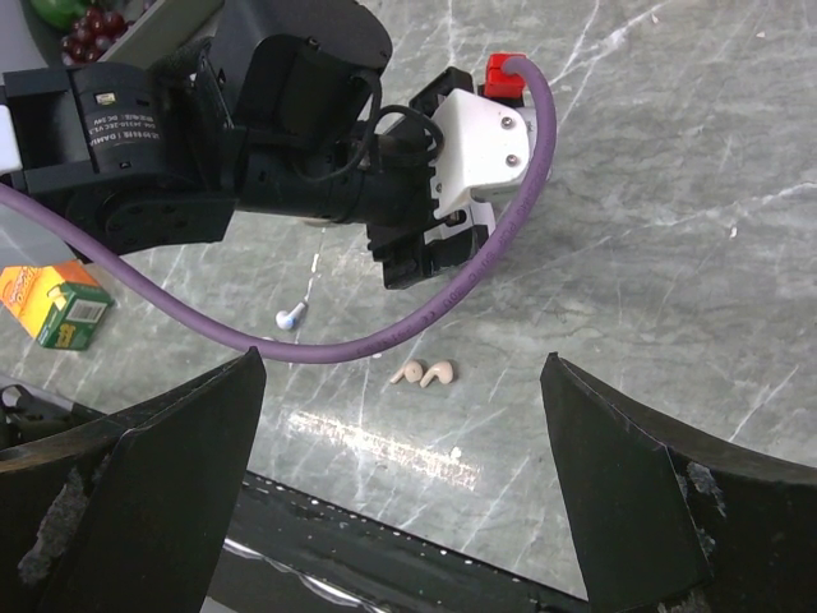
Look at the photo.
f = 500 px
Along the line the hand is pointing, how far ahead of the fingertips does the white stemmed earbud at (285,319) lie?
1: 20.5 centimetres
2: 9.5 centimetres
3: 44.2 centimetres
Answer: 1
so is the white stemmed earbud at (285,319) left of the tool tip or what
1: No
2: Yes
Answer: 2
